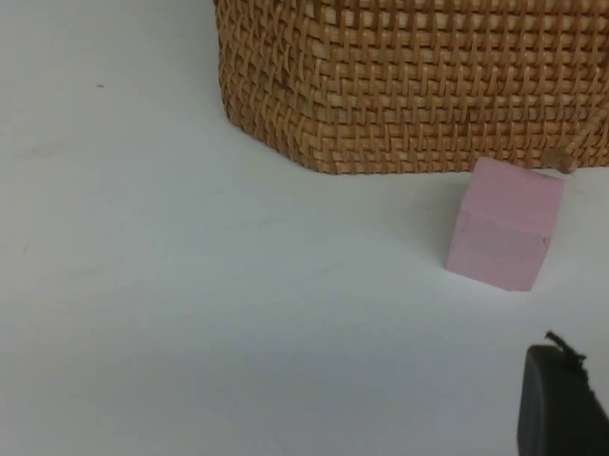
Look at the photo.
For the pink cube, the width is 3.3 centimetres.
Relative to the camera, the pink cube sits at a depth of 25.2 centimetres.
